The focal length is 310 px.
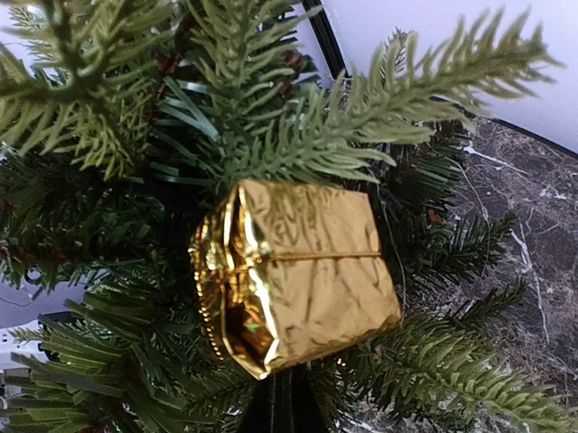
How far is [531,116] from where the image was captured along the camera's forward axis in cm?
37.0

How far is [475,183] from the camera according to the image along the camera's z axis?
37.6 centimetres

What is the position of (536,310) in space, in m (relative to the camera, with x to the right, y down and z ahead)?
(0.286, 0.105, 0.254)

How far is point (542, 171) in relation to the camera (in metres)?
0.334

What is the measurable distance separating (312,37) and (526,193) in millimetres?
545

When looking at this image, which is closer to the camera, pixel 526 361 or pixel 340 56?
pixel 526 361

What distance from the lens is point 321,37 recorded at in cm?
62.0

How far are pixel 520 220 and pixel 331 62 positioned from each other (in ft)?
1.804

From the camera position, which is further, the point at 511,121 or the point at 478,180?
the point at 511,121

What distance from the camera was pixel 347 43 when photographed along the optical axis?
60.8 centimetres

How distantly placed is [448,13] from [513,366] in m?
0.497

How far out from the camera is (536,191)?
325mm

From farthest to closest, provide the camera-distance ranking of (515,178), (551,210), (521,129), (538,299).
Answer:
(521,129) > (515,178) > (551,210) > (538,299)

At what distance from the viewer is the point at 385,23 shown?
48.2cm

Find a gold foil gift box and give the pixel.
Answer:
[293, 271]

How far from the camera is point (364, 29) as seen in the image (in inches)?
21.09

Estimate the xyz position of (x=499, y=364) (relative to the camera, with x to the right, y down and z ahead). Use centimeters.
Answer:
(23.1, 15.6, 24.4)

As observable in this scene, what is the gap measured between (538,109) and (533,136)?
0.045m
